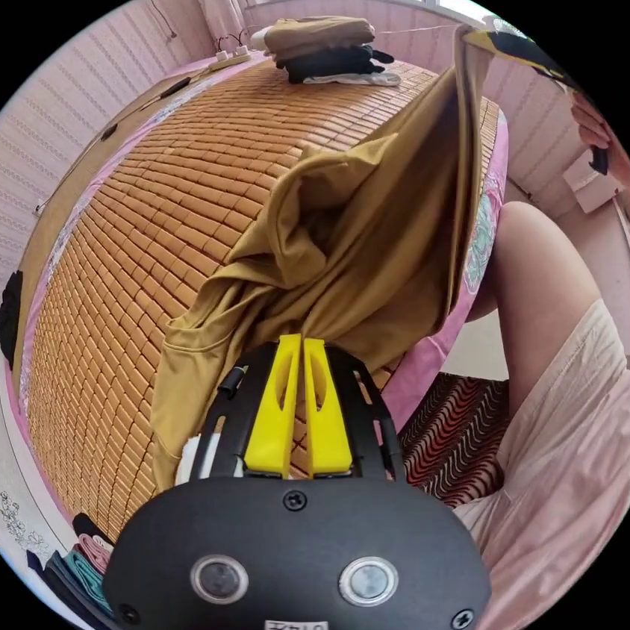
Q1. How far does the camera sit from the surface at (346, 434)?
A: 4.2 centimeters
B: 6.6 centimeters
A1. B

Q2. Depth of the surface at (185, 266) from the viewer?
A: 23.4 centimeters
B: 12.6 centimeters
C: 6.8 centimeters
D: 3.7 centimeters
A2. A

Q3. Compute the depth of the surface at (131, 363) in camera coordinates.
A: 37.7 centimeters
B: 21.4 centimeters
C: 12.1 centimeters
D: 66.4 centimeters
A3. B

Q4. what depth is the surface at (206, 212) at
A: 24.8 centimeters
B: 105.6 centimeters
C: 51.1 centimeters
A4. A

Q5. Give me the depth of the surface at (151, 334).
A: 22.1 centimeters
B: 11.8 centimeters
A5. A

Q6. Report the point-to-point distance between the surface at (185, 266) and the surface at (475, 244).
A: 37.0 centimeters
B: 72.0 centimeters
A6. A

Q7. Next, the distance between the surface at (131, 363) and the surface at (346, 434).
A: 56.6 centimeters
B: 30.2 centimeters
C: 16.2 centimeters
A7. B

